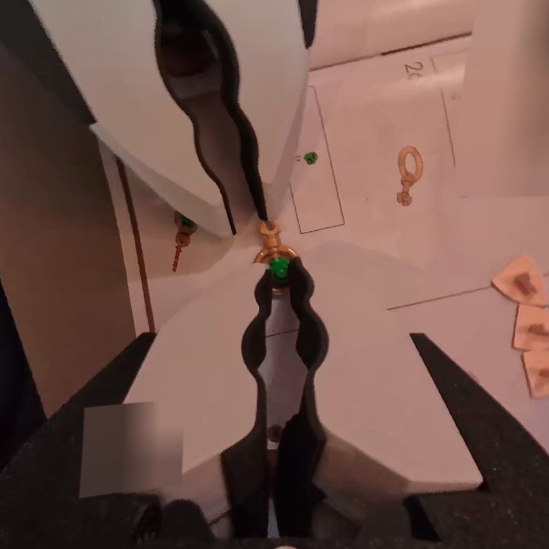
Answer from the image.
[INFO] camera-to-point at (435, 283) distance (cm): 15
[INFO] depth of the point at (382, 48) (cm): 16
[INFO] depth at the point at (334, 189) (cm): 16
